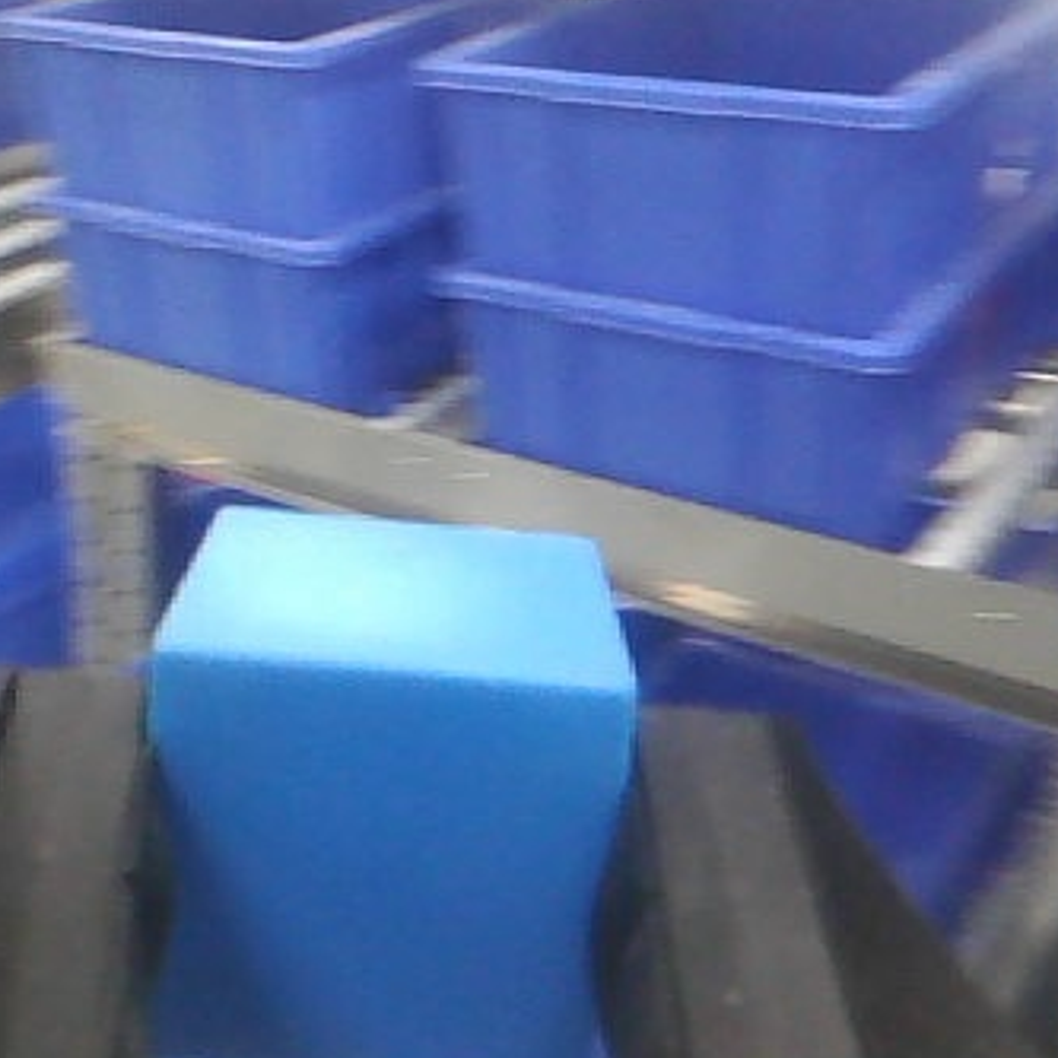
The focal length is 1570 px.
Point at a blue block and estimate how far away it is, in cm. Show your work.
Location: (392, 710)
Edge pixels: (165, 783), (611, 823)
Size in pixels = √((611 - 165)² + (823 - 783)²) = 448 px
True size ≈ 3.0 cm
Distance from the camera = focal length · true size / size in pixels = 1570 · 3.0 / 448 = 10.5 cm
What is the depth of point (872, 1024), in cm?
8.0
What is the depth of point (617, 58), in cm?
128.5
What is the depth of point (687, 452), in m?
1.058
